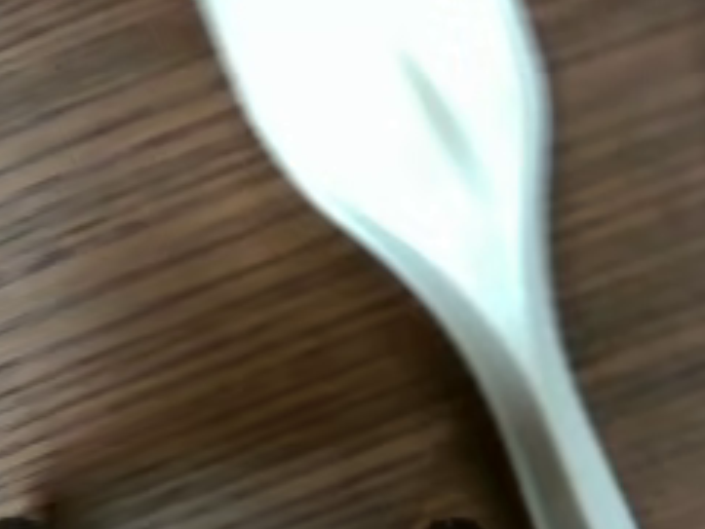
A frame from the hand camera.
Estimate the distance that separates pixel (x=206, y=176) and pixel (x=80, y=68).
A: 1.6 cm
B: 3.3 cm
=> A
From pixel (x=355, y=477), how far is pixel (x=97, y=393)?
A: 2.9 cm
B: 5.0 cm
=> A
Estimate how far pixel (x=431, y=7) lies from pixel (x=264, y=226) in the physical scene.
A: 2.7 cm
B: 1.6 cm
C: 4.5 cm
=> A
what is distance of pixel (x=206, y=176) to the camera
A: 9.2 cm
B: 14.9 cm
=> A
Depth of pixel (x=264, y=226) from the viewer?
A: 9.4 cm
B: 5.1 cm
=> A
Camera distance of pixel (x=563, y=360)?
A: 2.6 cm
B: 20.2 cm
C: 10.2 cm
D: 5.2 cm
=> C
